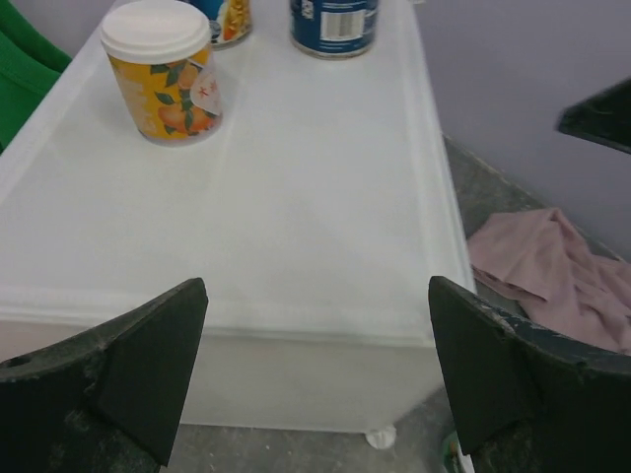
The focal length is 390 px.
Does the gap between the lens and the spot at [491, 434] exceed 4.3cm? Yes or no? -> Yes
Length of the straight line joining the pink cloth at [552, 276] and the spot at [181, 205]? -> Approx. 51.8cm
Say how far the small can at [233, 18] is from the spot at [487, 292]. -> Approx. 48.4cm
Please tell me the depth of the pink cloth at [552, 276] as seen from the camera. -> Approx. 54.2cm
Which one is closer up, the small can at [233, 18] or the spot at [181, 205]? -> The spot at [181, 205]
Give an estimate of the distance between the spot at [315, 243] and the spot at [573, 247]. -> Approx. 51.4cm
